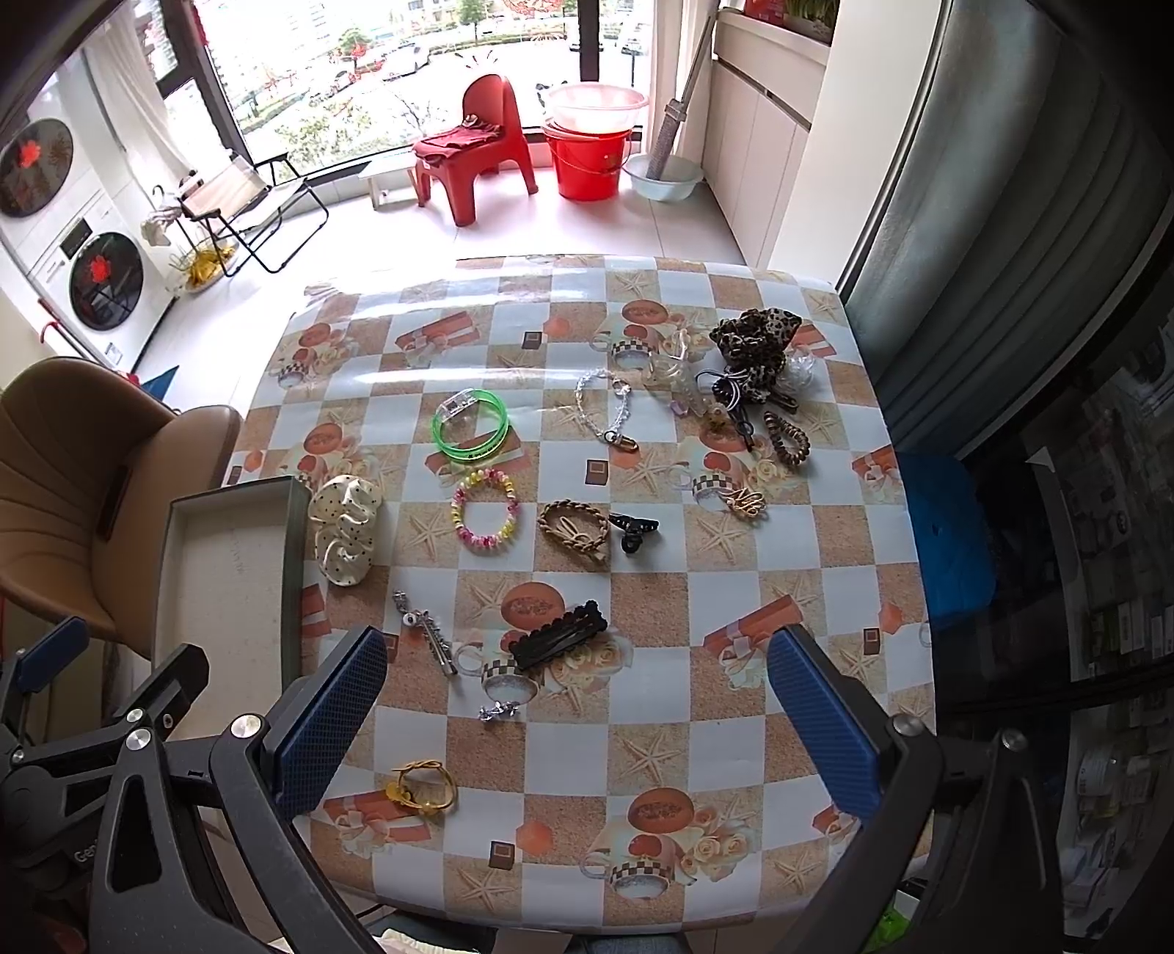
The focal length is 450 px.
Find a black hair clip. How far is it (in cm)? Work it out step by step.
Location: (580, 624)
Edge pixels: (514, 660), (600, 614)
Size in the image = √((600 - 514)² + (660 - 614)²) = 98 px
True size ≈ 7.9 cm
Depth = focal length · true size / size in the image = 450 · 7.9 / 98 = 36.3 cm
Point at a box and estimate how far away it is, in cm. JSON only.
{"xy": [234, 544], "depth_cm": 38.9}
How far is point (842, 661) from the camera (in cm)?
33.7
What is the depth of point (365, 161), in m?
1.525
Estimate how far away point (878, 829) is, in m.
0.042
